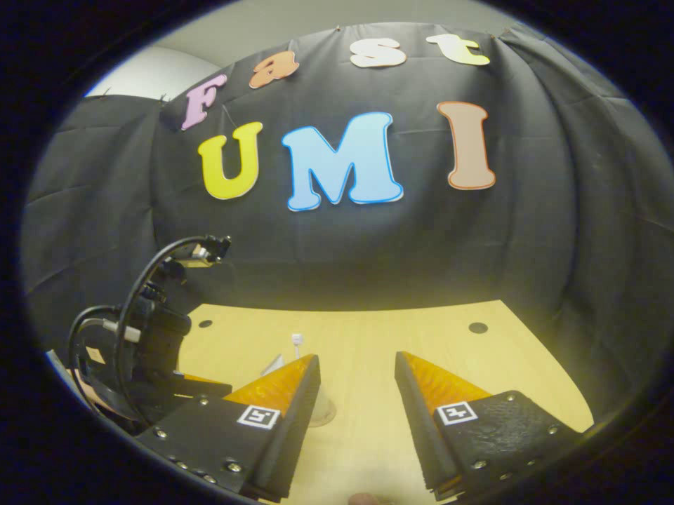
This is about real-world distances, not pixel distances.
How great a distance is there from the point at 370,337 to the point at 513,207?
58.2 cm

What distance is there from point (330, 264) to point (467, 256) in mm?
419

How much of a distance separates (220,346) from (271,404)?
2.025 ft

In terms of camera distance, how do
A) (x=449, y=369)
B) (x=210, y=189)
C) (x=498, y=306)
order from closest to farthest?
(x=449, y=369) → (x=498, y=306) → (x=210, y=189)

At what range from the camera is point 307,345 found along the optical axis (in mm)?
552

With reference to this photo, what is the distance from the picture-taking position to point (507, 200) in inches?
19.26

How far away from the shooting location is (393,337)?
0.528m

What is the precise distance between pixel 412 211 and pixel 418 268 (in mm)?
190

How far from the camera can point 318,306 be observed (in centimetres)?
75.6

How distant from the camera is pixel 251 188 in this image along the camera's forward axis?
750 millimetres

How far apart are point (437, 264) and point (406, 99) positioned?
22.67 inches

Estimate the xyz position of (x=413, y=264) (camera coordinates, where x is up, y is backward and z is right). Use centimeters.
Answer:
(-3.8, -62.3, 22.0)

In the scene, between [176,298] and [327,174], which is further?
[176,298]

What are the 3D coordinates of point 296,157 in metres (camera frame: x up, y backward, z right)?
(0.354, -0.674, -0.138)

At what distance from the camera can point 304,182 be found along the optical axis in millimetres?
686

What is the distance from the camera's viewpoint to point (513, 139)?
1.396 ft

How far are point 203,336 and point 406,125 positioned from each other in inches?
38.08

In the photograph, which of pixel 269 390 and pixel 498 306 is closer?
pixel 269 390

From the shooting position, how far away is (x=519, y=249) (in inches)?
19.73

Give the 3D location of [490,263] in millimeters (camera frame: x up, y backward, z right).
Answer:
(-34, -554, 452)

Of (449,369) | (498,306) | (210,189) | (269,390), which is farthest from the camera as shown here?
(210,189)

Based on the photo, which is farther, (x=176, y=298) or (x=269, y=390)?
(x=176, y=298)

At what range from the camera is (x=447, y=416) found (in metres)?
0.057
